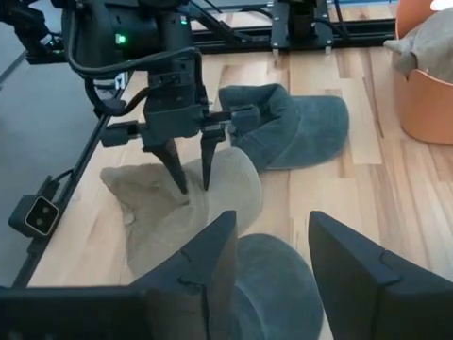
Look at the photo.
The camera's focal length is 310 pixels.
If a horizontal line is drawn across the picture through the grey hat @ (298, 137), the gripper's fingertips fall below it.
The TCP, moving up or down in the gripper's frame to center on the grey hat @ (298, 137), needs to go 5.3 cm down.
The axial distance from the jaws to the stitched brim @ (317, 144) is 34.0 cm.
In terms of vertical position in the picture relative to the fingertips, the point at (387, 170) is further up.
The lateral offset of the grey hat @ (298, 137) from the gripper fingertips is 6.2 cm to the right.
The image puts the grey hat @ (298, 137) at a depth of 44.3 cm.
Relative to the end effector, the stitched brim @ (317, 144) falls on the right.
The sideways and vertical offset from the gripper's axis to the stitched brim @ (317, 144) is 9.1 cm to the right and 6.5 cm down.
